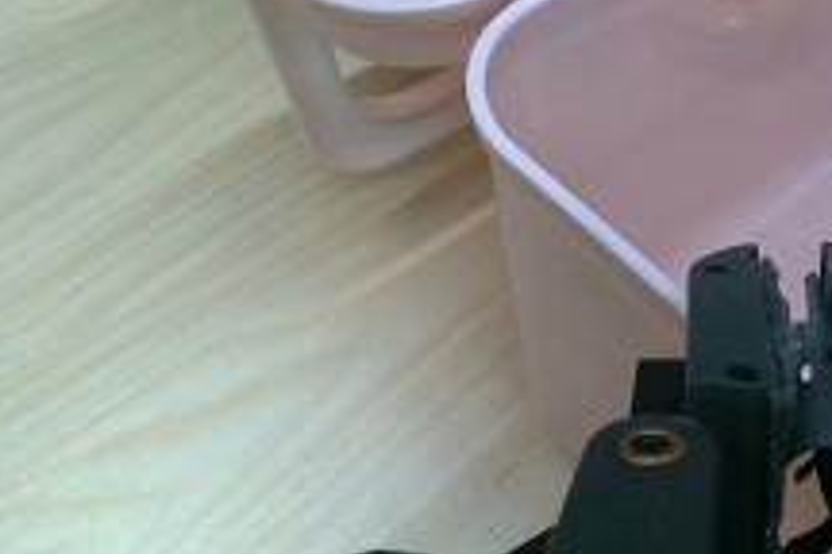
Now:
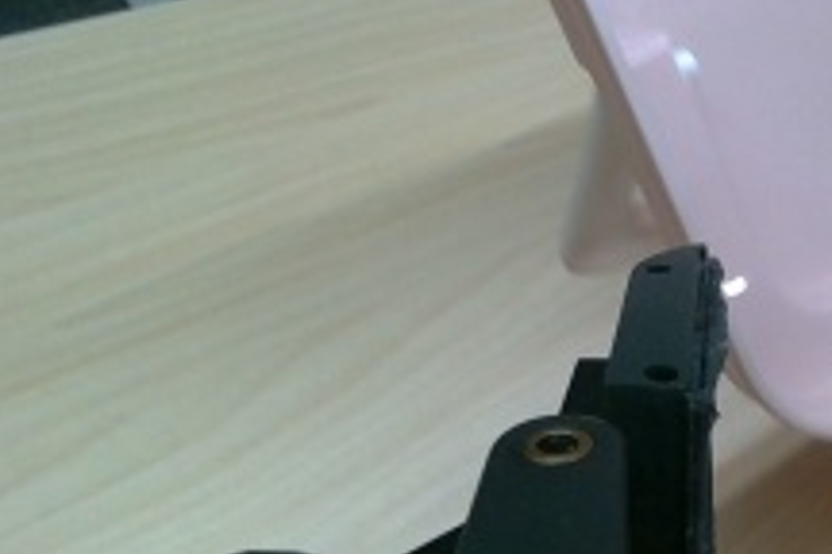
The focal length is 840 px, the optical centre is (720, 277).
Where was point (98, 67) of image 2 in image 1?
out of view
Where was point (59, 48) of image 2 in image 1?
out of view
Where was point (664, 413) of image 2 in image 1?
on the gripper
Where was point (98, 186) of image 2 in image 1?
out of view
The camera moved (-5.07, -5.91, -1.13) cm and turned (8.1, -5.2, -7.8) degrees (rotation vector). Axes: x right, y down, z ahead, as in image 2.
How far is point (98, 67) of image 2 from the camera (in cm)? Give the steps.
In image 1: out of view, so can't triangulate
Depth by eye ~ 37.0 cm
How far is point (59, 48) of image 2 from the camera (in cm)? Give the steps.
In image 1: out of view, so can't triangulate
Depth by eye ~ 37.5 cm
